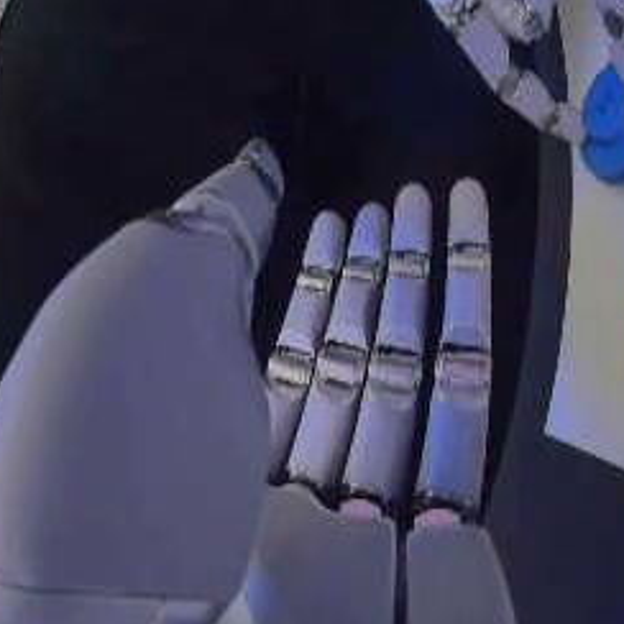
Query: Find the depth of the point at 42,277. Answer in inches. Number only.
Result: 24.1
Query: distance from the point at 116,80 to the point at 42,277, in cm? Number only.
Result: 40.7
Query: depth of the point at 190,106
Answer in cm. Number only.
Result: 58.0
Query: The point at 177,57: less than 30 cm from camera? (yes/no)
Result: No.
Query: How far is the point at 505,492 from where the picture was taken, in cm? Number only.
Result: 29.0
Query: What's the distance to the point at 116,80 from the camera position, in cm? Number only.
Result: 62.0
